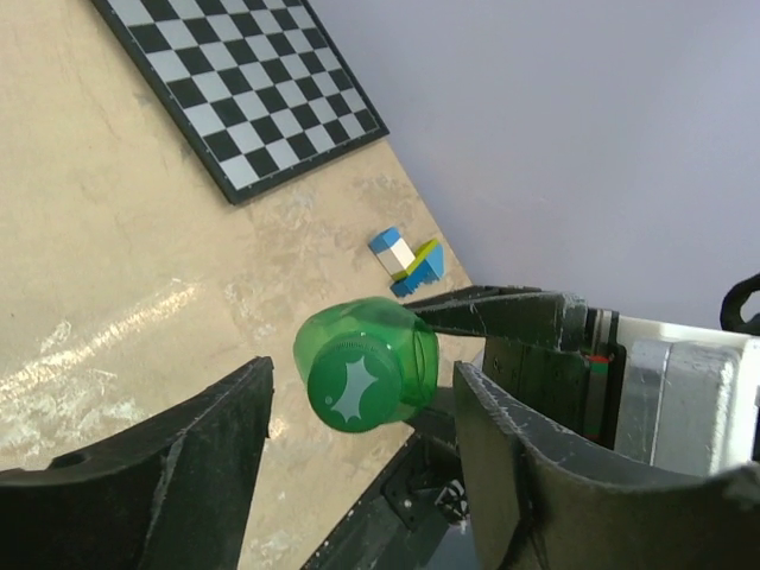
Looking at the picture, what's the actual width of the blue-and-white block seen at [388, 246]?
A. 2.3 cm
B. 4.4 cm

B. 4.4 cm

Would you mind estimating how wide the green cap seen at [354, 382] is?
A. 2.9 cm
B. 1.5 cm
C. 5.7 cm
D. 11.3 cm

A. 2.9 cm

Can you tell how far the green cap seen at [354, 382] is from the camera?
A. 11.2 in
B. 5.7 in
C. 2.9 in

B. 5.7 in

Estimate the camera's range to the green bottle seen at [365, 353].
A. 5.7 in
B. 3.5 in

A. 5.7 in

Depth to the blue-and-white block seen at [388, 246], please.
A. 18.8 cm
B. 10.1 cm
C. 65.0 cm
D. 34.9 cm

C. 65.0 cm

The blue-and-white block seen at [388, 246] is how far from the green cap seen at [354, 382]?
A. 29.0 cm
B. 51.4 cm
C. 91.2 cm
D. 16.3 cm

B. 51.4 cm

